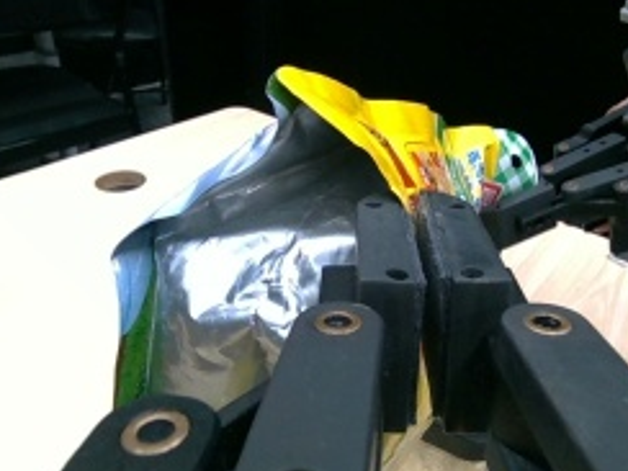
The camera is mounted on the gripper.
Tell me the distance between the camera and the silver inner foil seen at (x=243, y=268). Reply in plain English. About 14.3 centimeters from the camera.
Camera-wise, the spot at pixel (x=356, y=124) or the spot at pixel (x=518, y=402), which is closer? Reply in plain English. The spot at pixel (x=518, y=402) is closest.
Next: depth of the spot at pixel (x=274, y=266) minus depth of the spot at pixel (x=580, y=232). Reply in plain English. Roughly -40.6 centimeters.
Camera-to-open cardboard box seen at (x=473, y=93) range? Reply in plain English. I don't see the open cardboard box anywhere in the frame.
